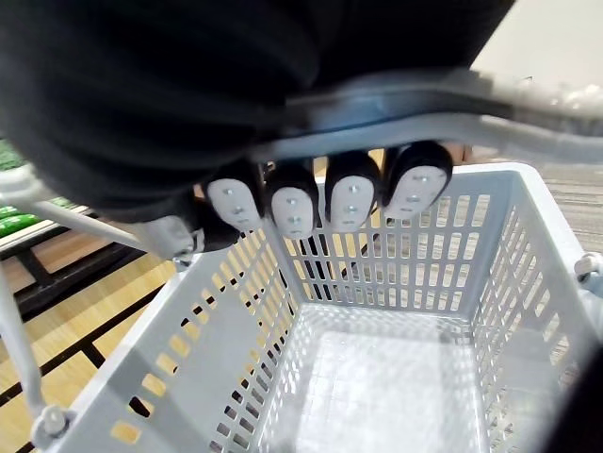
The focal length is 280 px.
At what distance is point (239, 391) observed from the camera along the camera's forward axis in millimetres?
267

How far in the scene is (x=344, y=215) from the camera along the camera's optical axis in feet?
0.292

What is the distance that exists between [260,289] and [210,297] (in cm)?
7.6

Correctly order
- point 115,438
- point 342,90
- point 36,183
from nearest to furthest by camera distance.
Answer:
point 342,90 → point 36,183 → point 115,438

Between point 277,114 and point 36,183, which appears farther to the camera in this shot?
point 36,183

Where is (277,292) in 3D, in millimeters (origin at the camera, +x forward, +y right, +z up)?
(346, -20, -66)

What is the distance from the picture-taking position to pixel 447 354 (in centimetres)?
31.3

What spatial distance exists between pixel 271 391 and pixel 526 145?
332 mm

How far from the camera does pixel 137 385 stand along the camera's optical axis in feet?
0.552

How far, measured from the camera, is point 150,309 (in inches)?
7.90

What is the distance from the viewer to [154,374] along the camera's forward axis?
18.2 cm

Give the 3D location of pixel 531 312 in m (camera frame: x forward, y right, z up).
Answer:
(0.161, 0.136, -0.043)

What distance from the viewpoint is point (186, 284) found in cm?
22.1

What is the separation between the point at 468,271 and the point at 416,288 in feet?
0.187

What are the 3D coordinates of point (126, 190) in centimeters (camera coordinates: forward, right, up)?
(6.2, -3.6, 1.0)

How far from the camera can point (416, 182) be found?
76 mm

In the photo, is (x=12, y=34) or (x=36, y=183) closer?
(x=12, y=34)

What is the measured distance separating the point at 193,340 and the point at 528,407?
21.6 centimetres

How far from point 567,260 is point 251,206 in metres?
0.148

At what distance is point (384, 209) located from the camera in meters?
0.092

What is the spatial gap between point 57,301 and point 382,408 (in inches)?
19.08

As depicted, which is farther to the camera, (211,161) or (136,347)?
(136,347)

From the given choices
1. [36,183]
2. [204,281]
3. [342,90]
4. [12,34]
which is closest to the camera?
[12,34]
